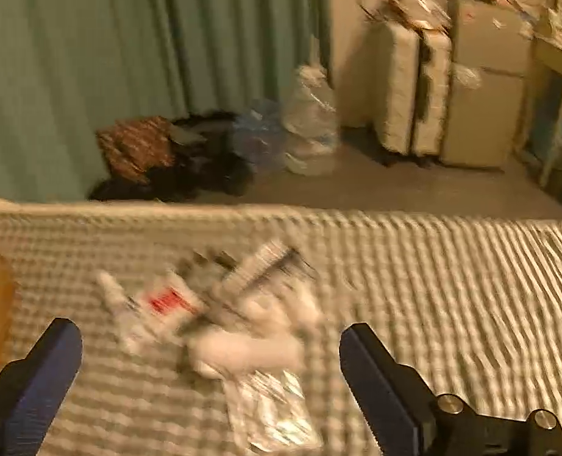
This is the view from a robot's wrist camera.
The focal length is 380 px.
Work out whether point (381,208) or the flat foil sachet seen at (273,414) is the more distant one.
point (381,208)
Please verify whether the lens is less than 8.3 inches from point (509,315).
no
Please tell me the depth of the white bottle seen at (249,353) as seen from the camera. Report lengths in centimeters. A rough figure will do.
~32 centimeters
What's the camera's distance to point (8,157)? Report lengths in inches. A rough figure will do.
~31 inches
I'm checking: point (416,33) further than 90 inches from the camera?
no
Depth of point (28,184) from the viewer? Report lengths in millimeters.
~893 millimeters
